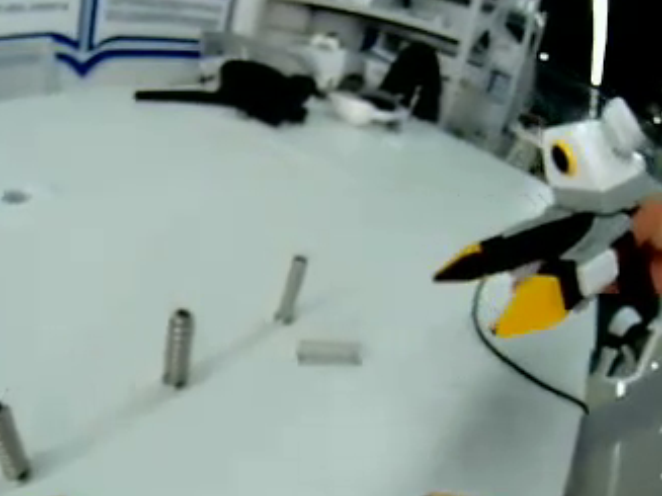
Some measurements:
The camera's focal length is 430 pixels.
- Compute the norm of the vector from the spot at (134, 254) to the loose spring seen at (328, 351).
- 19.8 centimetres
- is the camera less than 58 centimetres away from the loose spring seen at (328, 351)
- yes
- In the actual world, the spot at (407, 371) is how far from the spot at (320, 86)?
- 135.7 centimetres
- What's the z-distance of the spot at (270, 310) from the camera?
- 35.1 centimetres
